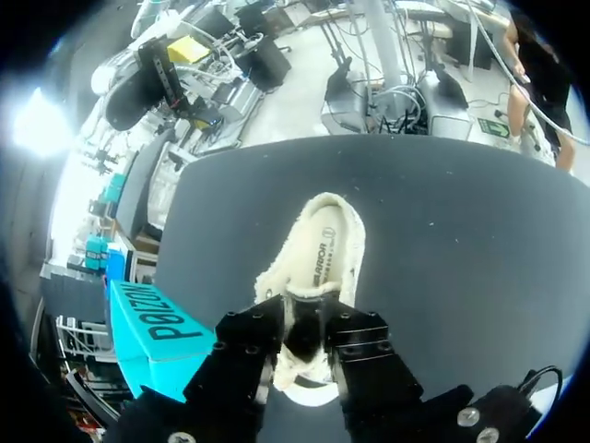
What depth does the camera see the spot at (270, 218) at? 30.6 cm.
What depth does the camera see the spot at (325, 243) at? 22.4 cm.
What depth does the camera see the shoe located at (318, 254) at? 22.3 cm.
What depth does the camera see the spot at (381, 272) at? 21.3 cm.
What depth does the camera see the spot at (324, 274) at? 21.5 cm.
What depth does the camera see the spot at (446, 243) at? 18.2 cm.
